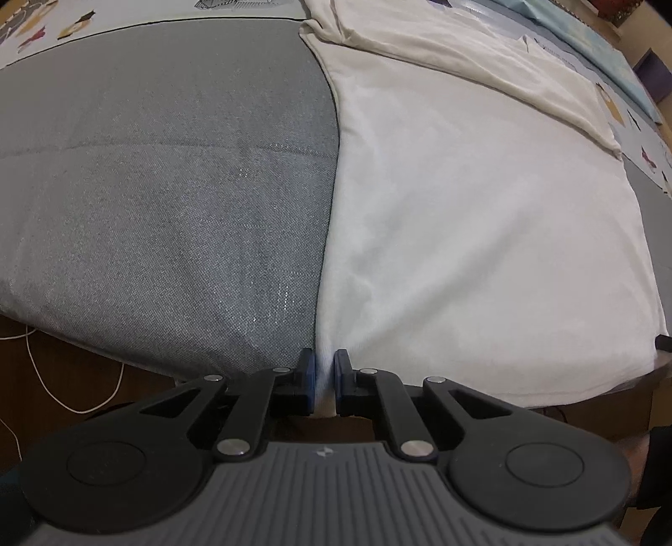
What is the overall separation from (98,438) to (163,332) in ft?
0.426

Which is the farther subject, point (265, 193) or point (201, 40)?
point (201, 40)

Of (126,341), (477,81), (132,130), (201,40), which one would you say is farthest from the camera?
(477,81)

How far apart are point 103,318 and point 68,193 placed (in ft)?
0.384

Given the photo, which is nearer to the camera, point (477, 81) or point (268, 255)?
point (268, 255)

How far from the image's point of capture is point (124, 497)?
3.8cm

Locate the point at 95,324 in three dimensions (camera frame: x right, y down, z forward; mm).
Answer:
(-154, 28, 165)

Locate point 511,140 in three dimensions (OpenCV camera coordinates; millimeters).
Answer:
(180, -138, 246)

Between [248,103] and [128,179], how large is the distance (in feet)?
0.387

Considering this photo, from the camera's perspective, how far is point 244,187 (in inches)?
8.25

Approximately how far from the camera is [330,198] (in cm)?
21.5

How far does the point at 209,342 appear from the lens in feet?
0.567

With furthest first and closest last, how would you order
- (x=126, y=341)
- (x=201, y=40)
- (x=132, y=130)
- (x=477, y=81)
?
(x=477, y=81)
(x=201, y=40)
(x=132, y=130)
(x=126, y=341)

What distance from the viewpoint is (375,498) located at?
0.154 ft

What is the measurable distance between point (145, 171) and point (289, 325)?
160 mm

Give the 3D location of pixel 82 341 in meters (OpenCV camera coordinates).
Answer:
(-0.164, 0.040, 0.161)

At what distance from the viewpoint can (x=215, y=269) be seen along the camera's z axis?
191 mm

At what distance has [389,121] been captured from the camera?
0.235 m

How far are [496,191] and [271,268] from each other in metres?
0.182

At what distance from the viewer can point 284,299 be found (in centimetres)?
18.8

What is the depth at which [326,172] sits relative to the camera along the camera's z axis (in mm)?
222

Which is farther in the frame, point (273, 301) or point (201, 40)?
point (201, 40)

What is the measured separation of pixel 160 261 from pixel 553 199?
1.065 ft
